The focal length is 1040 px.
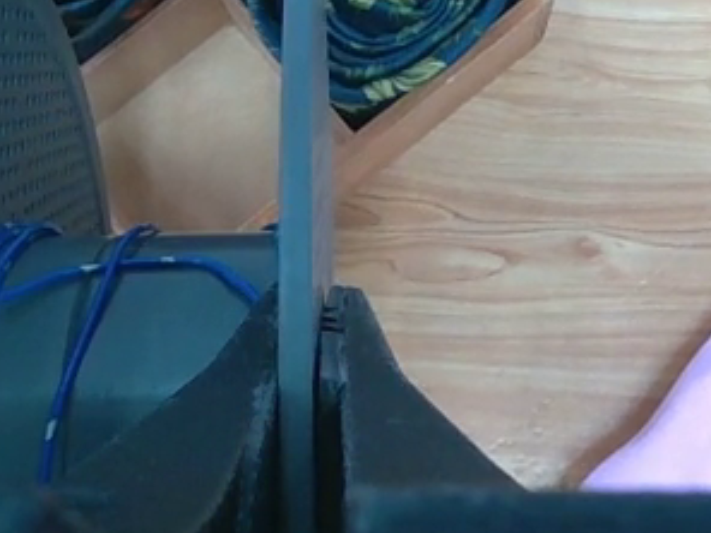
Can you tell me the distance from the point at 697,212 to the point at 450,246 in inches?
3.76

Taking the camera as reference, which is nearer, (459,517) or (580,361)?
(459,517)

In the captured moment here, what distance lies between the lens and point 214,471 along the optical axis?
0.083 m

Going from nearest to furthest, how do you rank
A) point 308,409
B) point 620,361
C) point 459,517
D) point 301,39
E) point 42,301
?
point 459,517 → point 308,409 → point 301,39 → point 42,301 → point 620,361

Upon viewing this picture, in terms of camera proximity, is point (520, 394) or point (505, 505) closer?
point (505, 505)

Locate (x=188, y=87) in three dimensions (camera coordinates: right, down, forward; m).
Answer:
(-0.067, -0.073, 0.414)

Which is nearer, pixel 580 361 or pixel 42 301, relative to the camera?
pixel 42 301

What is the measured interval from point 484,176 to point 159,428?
1.051ft

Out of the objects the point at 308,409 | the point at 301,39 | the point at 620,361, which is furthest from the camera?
the point at 620,361

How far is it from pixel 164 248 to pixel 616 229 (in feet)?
0.835

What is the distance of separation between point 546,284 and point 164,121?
164 millimetres

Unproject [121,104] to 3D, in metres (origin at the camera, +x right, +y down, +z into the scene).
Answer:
(-0.094, -0.065, 0.412)

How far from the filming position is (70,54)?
0.708 ft

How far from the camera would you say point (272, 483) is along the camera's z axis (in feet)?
0.301

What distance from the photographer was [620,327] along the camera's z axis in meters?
0.393

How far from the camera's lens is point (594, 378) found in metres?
0.392

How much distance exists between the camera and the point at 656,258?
1.294ft

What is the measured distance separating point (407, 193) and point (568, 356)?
3.44 inches

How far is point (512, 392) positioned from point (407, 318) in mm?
48

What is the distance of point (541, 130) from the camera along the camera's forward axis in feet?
1.323

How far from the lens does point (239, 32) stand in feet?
1.358

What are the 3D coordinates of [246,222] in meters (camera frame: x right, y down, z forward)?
(-0.041, -0.017, 0.396)

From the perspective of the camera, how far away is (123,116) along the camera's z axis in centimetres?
41.5
